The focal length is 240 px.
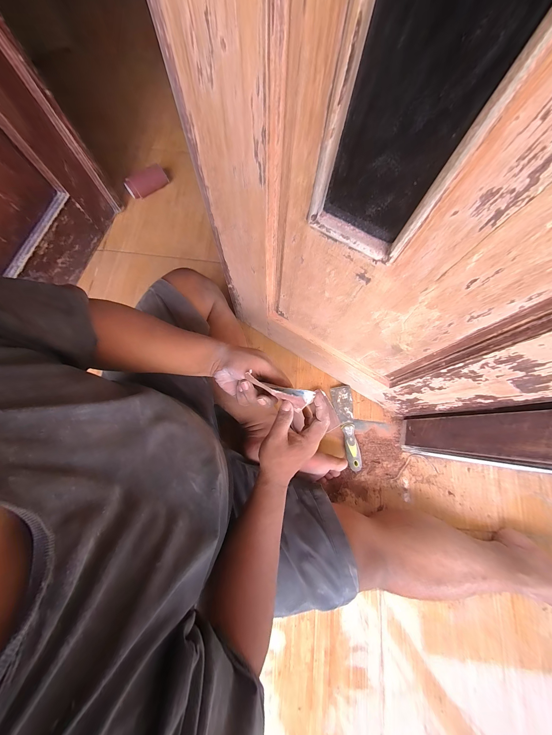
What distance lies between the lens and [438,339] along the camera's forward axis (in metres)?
0.306

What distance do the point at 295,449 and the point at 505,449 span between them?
11.52 inches

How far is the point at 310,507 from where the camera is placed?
1.517 ft

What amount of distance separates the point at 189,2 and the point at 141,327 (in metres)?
0.288

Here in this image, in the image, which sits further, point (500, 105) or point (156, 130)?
point (156, 130)

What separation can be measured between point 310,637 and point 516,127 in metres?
0.783

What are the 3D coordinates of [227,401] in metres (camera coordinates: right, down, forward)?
(-0.106, 0.073, 0.531)

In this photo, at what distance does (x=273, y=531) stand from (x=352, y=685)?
46.0cm

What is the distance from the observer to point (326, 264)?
0.999 feet

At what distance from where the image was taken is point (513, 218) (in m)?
0.167

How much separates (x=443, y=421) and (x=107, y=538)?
52.8cm

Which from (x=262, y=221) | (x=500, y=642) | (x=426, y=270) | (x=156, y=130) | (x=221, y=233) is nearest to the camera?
(x=426, y=270)

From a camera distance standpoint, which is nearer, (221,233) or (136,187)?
(221,233)

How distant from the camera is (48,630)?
0.131m

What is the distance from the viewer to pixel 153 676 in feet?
0.532

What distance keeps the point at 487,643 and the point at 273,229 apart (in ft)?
2.843

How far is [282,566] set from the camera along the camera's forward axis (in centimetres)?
40.4

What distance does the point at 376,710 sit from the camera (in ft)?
1.568

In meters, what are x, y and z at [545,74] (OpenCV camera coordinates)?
(0.128, -0.140, 0.116)

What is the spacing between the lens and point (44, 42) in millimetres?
824

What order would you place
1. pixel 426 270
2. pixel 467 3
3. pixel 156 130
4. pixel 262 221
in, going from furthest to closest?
1. pixel 156 130
2. pixel 262 221
3. pixel 426 270
4. pixel 467 3

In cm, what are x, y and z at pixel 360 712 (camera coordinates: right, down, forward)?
(16.5, 67.8, 47.7)

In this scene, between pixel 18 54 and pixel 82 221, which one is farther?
pixel 82 221
